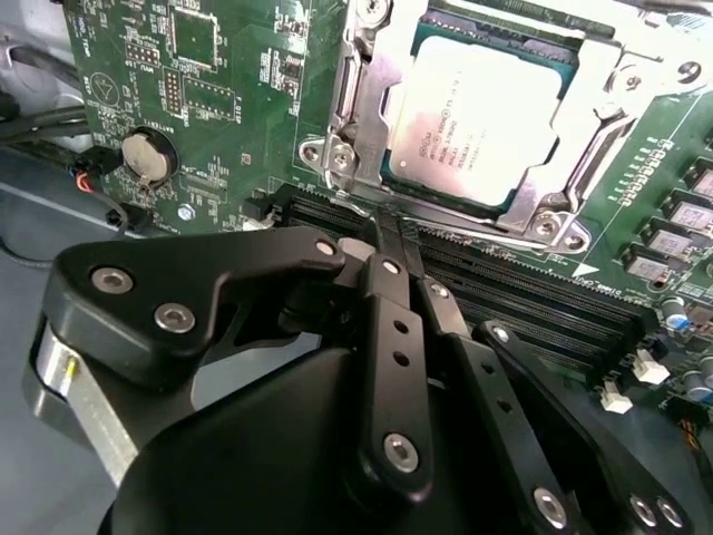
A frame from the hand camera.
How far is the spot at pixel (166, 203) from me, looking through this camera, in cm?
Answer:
It's about 19.2 cm away.
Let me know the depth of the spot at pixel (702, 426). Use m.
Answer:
0.172 m.
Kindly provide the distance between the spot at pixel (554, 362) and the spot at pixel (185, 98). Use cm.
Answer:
Looks like 17.5 cm.
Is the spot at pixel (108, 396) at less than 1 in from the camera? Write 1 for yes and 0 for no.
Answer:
0
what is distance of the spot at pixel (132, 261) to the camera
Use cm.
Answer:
Estimated at 7.7 cm.
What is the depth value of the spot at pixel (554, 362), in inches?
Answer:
It's 7.1 in away.
